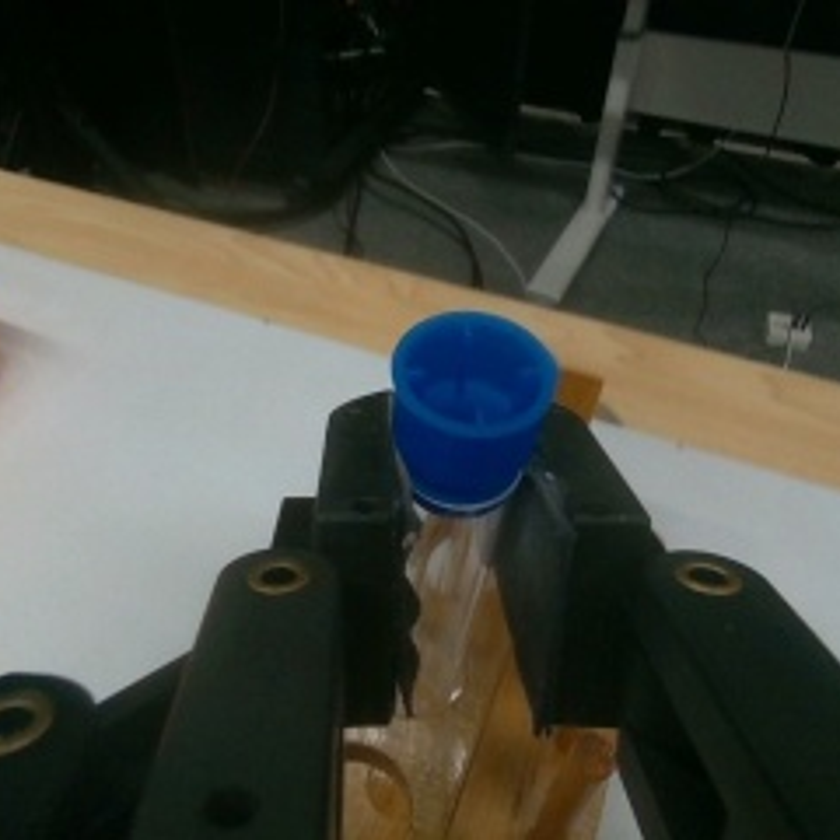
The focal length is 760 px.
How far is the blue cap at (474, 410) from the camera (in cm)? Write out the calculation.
Physical span ~ 2.1 cm
Endpoints: (474, 313), (474, 512)
Span in pixels = 512 - 313 = 199 px
Distance from the camera = focal length * physical span / span in pixels = 760 * 2.1 / 199 = 8.0 cm
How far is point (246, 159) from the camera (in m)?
1.544
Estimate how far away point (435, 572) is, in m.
0.091
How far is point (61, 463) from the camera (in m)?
0.311
